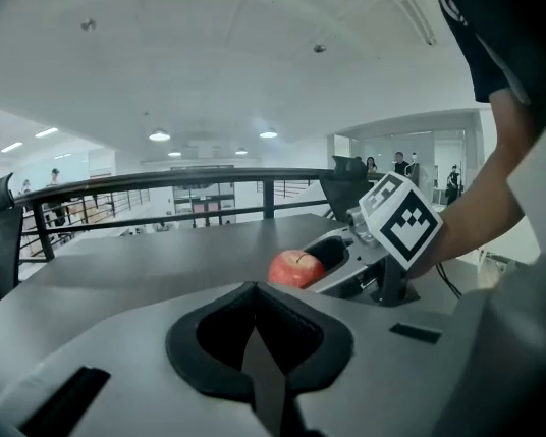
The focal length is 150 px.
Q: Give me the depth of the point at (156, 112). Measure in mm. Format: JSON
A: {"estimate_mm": 3195}
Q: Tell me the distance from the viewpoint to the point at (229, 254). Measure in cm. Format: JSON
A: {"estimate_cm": 46.0}
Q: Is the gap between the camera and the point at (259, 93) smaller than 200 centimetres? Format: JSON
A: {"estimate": false}
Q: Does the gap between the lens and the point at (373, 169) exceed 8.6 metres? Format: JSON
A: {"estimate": false}
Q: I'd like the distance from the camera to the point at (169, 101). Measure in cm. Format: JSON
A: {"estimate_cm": 297.6}
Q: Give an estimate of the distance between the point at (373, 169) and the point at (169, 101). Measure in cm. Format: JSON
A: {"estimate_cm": 597.3}
